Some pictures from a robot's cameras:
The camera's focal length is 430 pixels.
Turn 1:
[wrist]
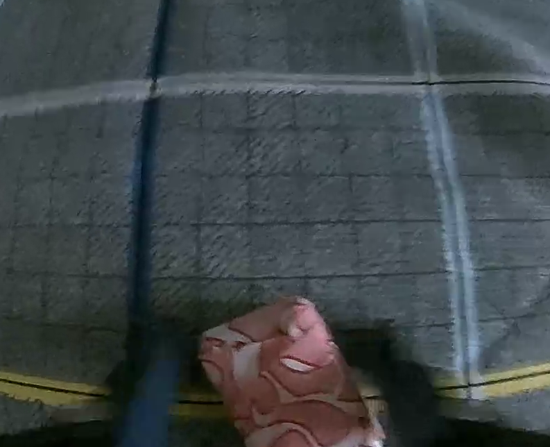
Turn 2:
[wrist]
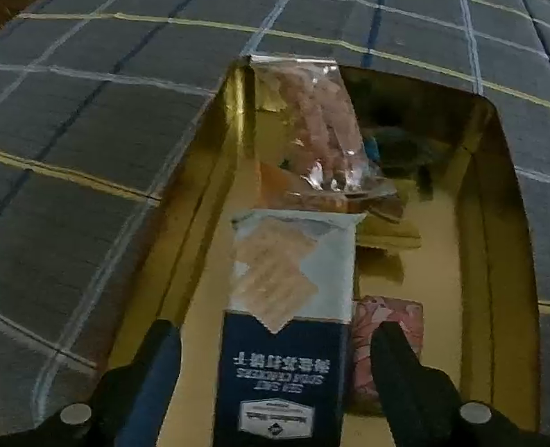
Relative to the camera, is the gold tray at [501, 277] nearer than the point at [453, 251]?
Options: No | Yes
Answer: Yes
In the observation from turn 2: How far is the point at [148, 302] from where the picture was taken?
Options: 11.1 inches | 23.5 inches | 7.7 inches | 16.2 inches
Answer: 7.7 inches
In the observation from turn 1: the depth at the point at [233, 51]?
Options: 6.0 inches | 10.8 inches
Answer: 6.0 inches
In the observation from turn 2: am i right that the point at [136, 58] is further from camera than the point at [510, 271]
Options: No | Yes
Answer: Yes
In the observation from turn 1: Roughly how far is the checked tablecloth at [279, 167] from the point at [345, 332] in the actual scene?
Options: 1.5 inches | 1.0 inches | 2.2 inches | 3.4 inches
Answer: 2.2 inches
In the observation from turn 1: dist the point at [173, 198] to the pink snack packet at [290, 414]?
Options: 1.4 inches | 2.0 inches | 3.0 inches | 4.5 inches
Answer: 3.0 inches
